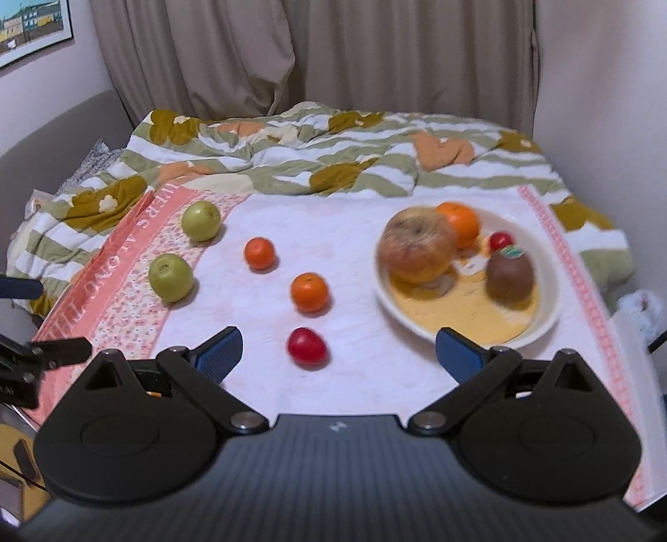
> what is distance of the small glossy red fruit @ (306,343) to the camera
25.0 centimeters.
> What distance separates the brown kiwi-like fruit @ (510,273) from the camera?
25.7 centimeters.
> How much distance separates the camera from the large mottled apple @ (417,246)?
26.4 centimeters.
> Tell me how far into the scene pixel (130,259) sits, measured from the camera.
39.0 centimeters.
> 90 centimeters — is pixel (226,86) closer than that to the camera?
No.
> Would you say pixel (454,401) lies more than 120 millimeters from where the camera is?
No.
